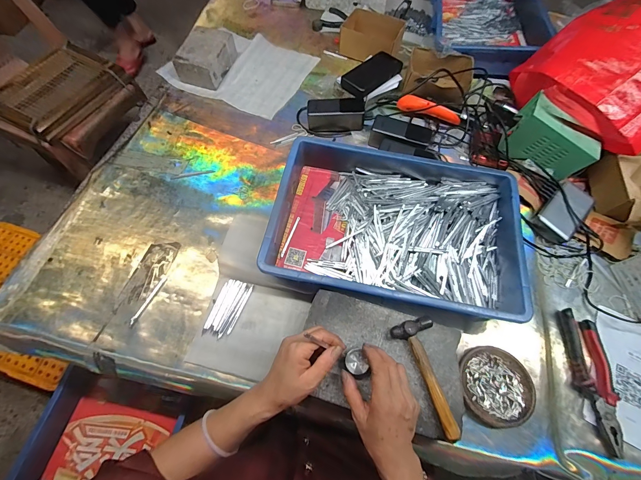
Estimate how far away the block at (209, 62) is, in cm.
74.4
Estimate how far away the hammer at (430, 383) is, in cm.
41.5
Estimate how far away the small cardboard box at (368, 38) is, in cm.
80.0
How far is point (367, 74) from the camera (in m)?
0.693
